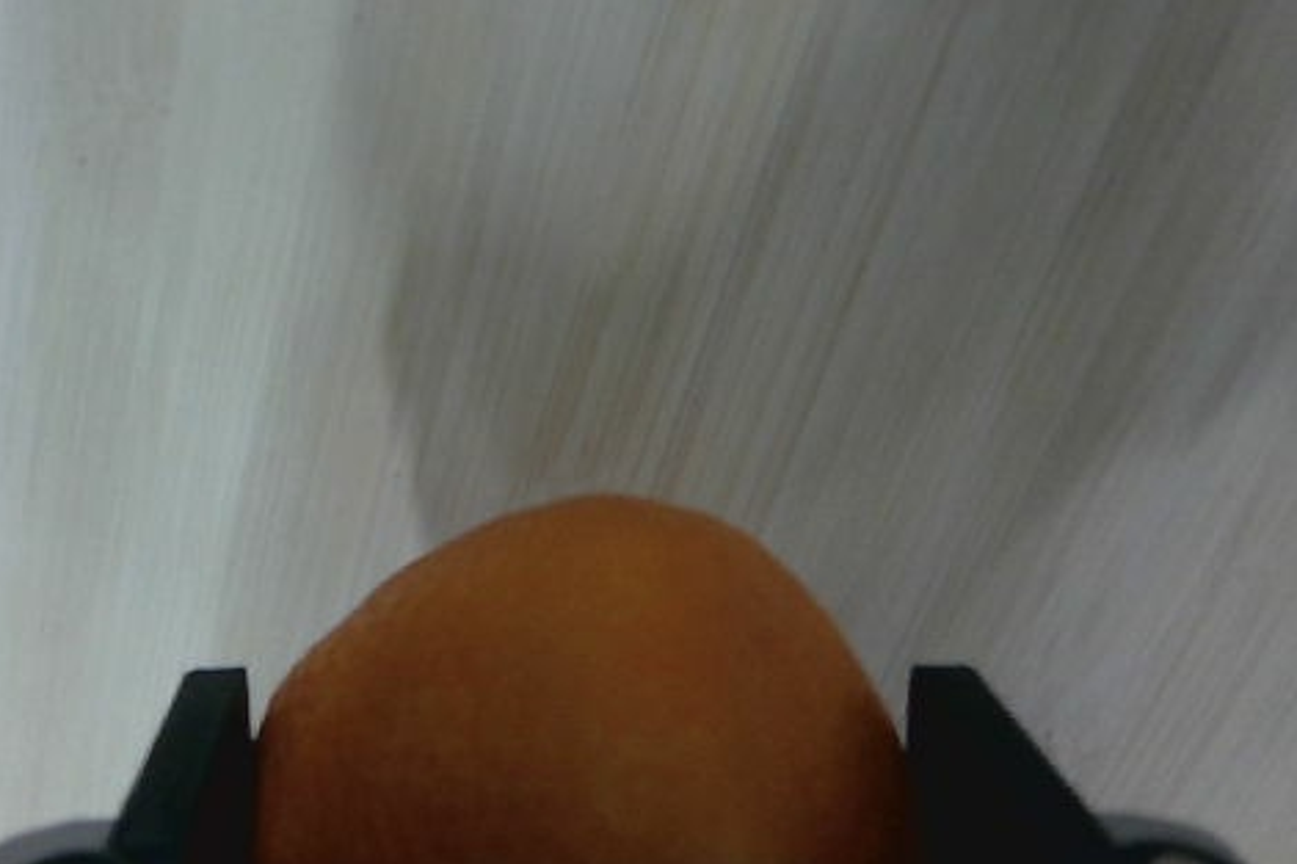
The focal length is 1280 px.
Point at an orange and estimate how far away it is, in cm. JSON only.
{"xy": [594, 713], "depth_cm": 14.0}
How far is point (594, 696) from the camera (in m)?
0.142
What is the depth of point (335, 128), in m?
0.168
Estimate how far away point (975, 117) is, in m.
0.159
